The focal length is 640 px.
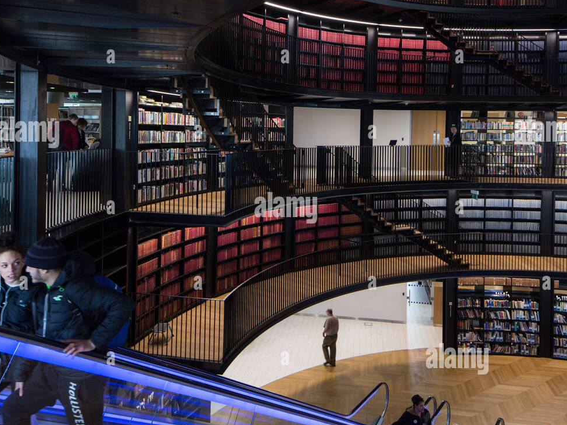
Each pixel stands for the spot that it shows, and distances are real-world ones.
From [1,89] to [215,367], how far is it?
8.80 meters

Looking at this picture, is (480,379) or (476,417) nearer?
(476,417)

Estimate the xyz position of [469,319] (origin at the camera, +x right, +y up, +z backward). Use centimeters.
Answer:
(437, -251, -1508)

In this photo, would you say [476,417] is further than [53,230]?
Yes

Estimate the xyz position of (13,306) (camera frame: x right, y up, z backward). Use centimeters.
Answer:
(-132, -46, -314)

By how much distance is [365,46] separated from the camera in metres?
14.5

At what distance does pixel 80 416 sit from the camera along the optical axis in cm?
251

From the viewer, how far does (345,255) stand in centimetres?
1505

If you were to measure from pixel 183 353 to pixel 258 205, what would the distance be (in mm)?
2909

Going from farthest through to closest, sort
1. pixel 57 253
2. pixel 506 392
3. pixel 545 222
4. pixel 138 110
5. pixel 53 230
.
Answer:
pixel 545 222
pixel 506 392
pixel 138 110
pixel 53 230
pixel 57 253

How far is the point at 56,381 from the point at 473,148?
42.8 feet

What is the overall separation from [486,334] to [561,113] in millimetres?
5665

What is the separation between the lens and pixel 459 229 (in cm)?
1536

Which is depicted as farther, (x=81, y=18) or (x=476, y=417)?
(x=476, y=417)

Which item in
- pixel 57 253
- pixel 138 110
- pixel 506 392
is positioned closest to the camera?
pixel 57 253

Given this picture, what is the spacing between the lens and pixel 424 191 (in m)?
13.9

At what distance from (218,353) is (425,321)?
10173 millimetres

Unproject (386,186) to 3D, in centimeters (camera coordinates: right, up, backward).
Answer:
(214, 53, -1337)

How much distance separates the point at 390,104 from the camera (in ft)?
49.8

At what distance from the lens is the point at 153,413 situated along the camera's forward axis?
2876 millimetres

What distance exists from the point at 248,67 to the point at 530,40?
754cm

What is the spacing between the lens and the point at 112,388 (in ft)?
9.09

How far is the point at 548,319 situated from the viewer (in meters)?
14.8
